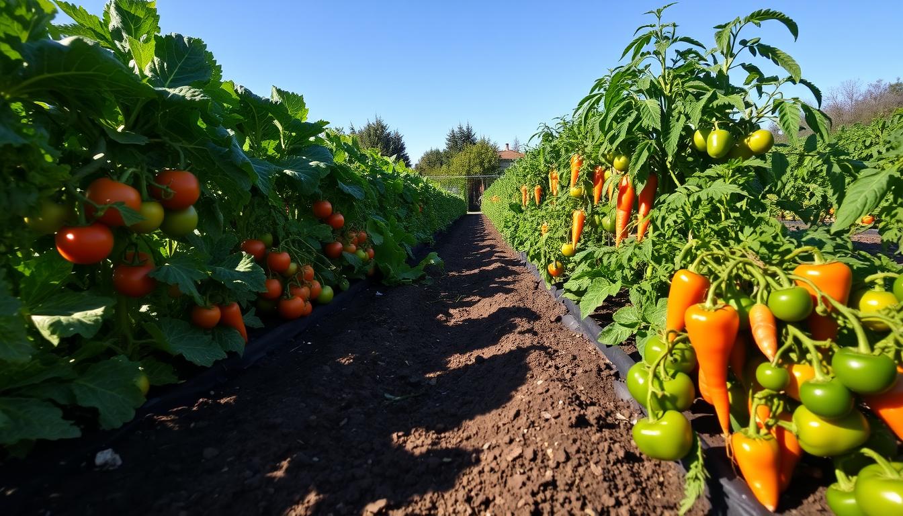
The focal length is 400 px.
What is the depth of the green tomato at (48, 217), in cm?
139.2
